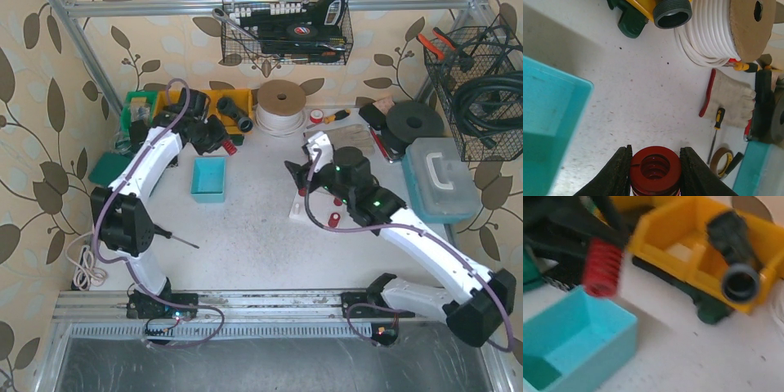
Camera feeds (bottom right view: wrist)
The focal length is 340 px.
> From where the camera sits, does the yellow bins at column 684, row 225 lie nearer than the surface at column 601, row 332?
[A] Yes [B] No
B
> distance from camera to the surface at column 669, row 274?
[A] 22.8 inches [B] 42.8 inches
A
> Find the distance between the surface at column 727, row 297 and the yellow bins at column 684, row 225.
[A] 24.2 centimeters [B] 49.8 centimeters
A
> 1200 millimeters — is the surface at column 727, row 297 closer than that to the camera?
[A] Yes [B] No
A
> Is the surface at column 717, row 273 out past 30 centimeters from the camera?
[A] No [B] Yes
B
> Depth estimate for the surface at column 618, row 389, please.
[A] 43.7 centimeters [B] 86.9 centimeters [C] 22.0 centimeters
A
